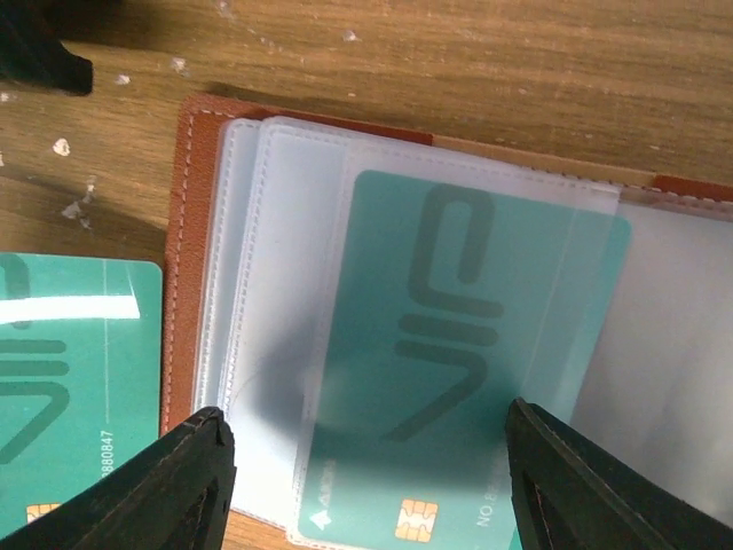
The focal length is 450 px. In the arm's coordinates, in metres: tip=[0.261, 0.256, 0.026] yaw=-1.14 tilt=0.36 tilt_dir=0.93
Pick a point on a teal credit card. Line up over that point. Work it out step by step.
Teal credit card: pixel (474, 292)
Spot straight below the gripper: (374, 421)
Error right in the image ≈ 0.021 m
Error up in the image ≈ 0.029 m
Image right, in the arm's axes = (cos(yaw), sin(yaw)) = (cos(-1.14), sin(-1.14)) = (0.418, -0.909)
Image up, in the arm's axes = (-sin(yaw), cos(yaw)) = (0.909, 0.418)
Move = error right × image right + error up × image up = 0.021 × (0.418, -0.909) + 0.029 × (0.909, 0.418) = (0.035, -0.007) m
Goal = tip + move = (0.261, 0.256) + (0.035, -0.007) = (0.296, 0.249) m
Distance to move = √(0.035² + (-0.007)²) = 0.036 m
Already lined up (within 0.02 m)? 0.036 ≥ 0.02, so no
